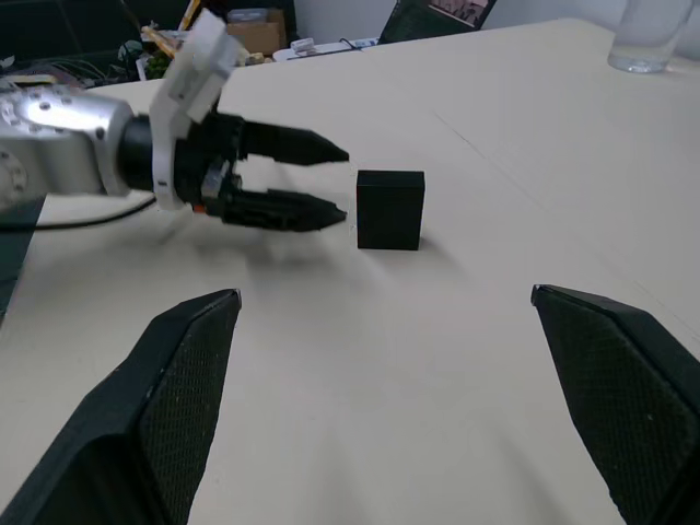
What is the range offset of the point at (675, 279) behind the point at (668, 443)? In centimeters, please.
21.8 cm

depth check: the point at (583, 417) vs the point at (448, 423), which is farther
the point at (448, 423)

I need the actual distance from the point at (448, 423) to the point at (675, 279), not the on-screen one. In centimeters, please.
18.9 cm

Identify the one closer to the camera: the point at (586, 258) or the point at (403, 486).
the point at (403, 486)

how far apart the point at (403, 486) and the point at (586, 258)
In centimeters, please.
20.4 cm

